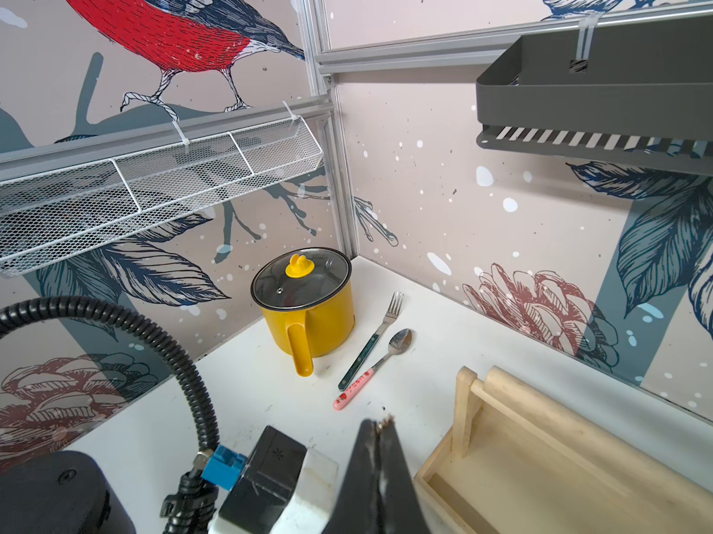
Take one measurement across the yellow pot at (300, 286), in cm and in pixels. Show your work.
Actual size ≈ 14.6 cm
Opposite edges: (269, 328), (350, 287)
Apparent size = √((350 − 269)² + (328 − 287)²) = 91 px
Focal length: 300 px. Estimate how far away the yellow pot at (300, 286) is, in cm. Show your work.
Depth = focal length × actual size ÷ apparent size = 300 × 14.6 ÷ 91 = 48.1 cm
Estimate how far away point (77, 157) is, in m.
0.371
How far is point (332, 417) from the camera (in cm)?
44.4
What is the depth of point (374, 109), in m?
0.594
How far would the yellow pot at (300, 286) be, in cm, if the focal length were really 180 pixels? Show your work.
Depth = focal length × actual size ÷ apparent size = 180 × 14.6 ÷ 91 = 28.9 cm
